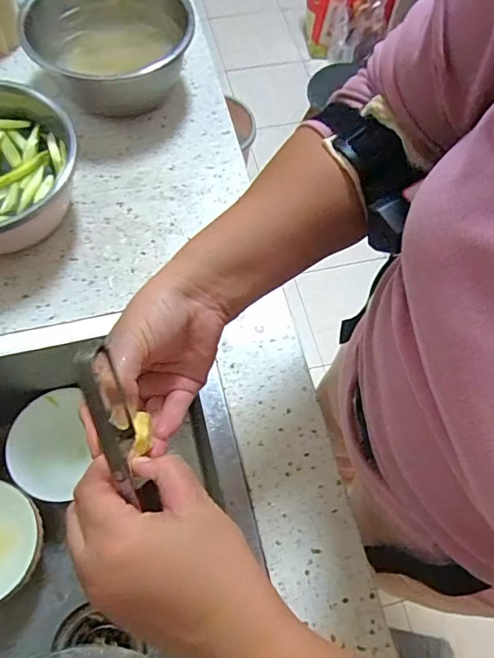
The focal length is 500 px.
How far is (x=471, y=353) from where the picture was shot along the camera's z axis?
22.8cm

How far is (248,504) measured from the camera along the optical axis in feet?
1.56

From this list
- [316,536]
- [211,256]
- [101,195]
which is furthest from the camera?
[101,195]

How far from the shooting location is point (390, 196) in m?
0.33

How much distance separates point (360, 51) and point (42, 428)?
64.94 inches

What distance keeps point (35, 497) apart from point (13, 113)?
1.514 feet

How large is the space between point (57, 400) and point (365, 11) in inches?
66.78

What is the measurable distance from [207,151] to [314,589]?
1.735 feet

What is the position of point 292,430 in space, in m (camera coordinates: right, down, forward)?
(0.046, 0.106, 0.508)

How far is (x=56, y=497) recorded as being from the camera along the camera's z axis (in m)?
0.58

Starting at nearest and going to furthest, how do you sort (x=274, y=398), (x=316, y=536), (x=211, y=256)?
(x=211, y=256) < (x=316, y=536) < (x=274, y=398)

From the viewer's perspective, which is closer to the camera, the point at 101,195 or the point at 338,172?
the point at 338,172

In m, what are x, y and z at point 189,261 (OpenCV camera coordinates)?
(-0.038, -0.043, 0.325)

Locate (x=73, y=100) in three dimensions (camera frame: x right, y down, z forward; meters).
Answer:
(-0.236, -0.308, 0.680)

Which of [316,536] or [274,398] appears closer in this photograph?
[316,536]

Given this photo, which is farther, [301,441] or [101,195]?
[101,195]

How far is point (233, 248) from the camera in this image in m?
0.33

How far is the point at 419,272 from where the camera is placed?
0.25m

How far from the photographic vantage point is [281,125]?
175.9 centimetres

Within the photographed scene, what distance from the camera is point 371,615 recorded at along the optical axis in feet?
1.45

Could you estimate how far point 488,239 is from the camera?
8.49 inches

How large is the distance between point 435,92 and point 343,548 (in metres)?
0.39

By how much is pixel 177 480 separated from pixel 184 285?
4.82 inches
